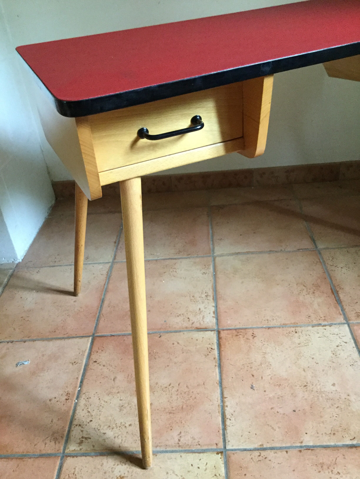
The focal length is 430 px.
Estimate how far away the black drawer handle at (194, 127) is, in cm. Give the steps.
Opposite edges: (138, 136), (202, 121)
Real size ~ 9.8 cm
Size in pixels = sqrt((202 - 138)**2 + (136 - 121)**2) = 66 px
Depth = focal length * real size / size in pixels = 430 * 9.8 / 66 = 63.8 cm
